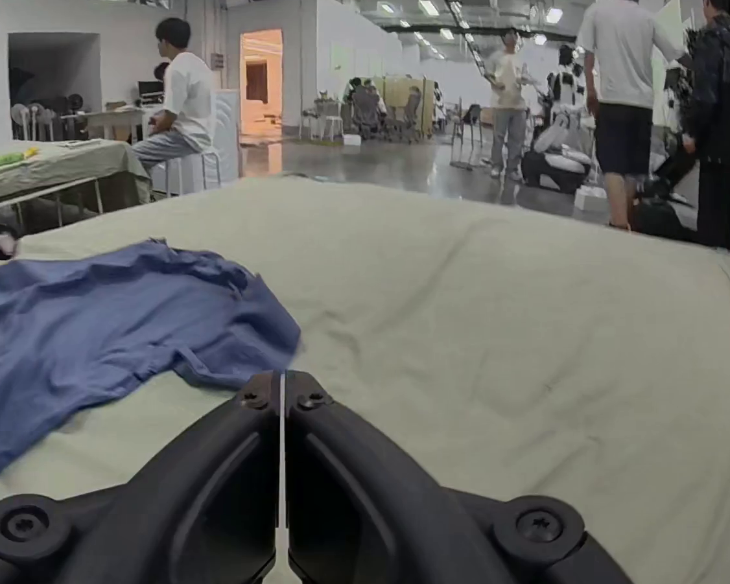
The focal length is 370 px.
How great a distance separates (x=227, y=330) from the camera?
13.98 inches

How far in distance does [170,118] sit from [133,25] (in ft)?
20.86

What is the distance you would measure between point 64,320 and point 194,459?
41.4cm

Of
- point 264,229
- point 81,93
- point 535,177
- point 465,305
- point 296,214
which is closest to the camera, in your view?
point 465,305

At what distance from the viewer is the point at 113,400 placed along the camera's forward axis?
27.6 cm

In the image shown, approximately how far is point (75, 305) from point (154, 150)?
1771mm

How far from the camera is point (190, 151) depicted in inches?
70.61

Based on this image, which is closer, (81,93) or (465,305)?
(465,305)

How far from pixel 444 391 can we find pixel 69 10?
792.6 centimetres

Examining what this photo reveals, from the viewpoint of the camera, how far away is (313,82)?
6481 mm

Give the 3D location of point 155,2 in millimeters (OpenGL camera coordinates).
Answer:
(-4192, 6069, -5190)

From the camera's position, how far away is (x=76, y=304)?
0.37 metres

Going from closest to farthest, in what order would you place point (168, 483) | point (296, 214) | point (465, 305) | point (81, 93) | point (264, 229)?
point (168, 483) < point (465, 305) < point (264, 229) < point (296, 214) < point (81, 93)

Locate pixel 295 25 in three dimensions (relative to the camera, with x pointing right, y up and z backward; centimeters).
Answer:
(-117.4, 532.9, -600.4)

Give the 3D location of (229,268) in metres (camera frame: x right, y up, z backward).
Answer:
(-0.184, 0.029, -0.481)

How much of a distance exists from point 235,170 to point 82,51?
569.0 cm

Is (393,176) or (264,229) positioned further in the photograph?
(393,176)

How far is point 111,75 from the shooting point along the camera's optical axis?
4966mm

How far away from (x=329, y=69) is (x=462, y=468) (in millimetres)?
7831

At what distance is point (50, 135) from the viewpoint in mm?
4386

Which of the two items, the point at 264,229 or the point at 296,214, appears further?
the point at 296,214

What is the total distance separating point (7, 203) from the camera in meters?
0.92

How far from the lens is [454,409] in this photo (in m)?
0.33
